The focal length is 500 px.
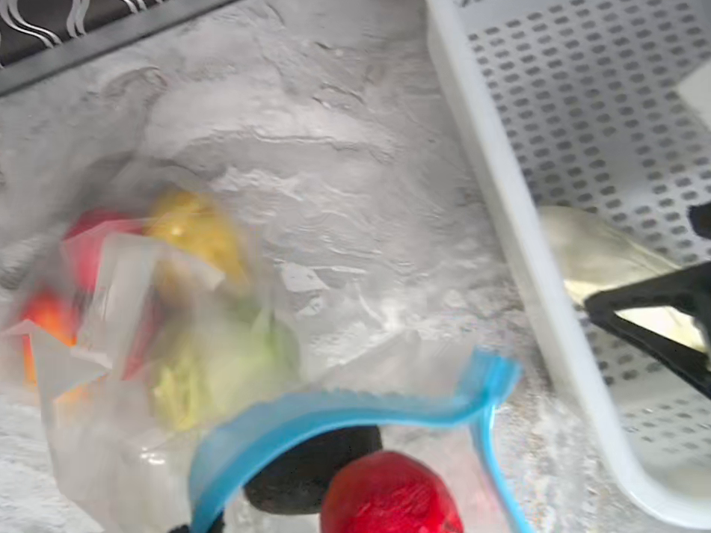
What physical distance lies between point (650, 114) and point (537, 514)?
0.27m

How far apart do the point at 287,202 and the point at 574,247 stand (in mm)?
184

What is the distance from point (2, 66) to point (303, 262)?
12.56 inches

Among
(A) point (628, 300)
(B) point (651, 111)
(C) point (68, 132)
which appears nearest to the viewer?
(A) point (628, 300)

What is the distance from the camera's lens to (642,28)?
44.7cm

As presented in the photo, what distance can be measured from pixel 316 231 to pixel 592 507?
0.816 ft

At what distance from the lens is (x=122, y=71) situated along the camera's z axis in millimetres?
381

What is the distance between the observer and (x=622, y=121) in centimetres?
43.3

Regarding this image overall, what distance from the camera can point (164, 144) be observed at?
0.38 m

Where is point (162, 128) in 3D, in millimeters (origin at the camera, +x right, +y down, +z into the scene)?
(-154, -105, 380)

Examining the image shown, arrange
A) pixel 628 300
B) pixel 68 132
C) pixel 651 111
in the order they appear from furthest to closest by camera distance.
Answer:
1. pixel 651 111
2. pixel 68 132
3. pixel 628 300

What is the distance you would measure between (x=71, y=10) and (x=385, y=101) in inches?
10.64

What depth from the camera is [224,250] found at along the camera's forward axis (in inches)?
13.22

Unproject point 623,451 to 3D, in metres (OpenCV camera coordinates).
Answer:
(0.120, 0.083, 0.289)

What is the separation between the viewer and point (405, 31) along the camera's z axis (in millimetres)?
425

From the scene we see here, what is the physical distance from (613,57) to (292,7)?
236 mm

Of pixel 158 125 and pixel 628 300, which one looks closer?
pixel 628 300

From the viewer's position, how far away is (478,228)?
0.41 metres

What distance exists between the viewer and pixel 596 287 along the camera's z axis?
363 mm

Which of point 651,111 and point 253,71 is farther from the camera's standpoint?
point 651,111

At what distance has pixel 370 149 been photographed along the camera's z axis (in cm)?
40.5

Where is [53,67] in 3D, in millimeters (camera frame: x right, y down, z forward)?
(-259, -164, 384)

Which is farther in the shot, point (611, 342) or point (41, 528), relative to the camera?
point (611, 342)
